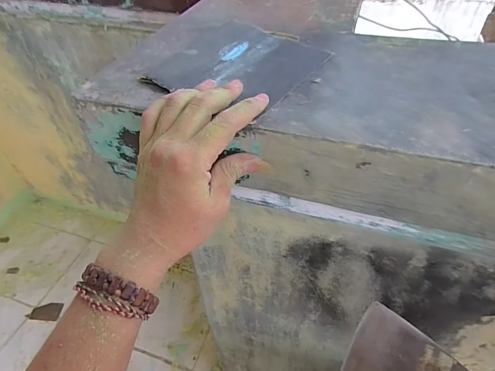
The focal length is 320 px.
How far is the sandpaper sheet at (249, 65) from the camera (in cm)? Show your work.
Edges: (140, 80), (330, 53)
True span ≈ 18.5 cm
Span in pixels = √((330 − 140)² + (80 − 53)²) = 192 px
Depth = focal length × true span ÷ span in pixels = 320 × 18.5 ÷ 192 = 30.8 cm
